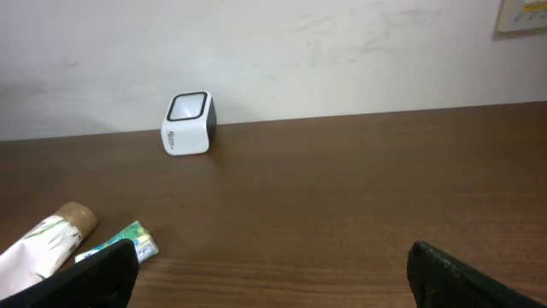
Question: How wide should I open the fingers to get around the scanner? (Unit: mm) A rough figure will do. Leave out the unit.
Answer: 107

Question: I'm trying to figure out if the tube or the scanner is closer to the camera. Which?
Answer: tube

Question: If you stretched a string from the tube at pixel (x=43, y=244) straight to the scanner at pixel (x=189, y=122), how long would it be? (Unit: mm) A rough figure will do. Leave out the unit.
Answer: 286

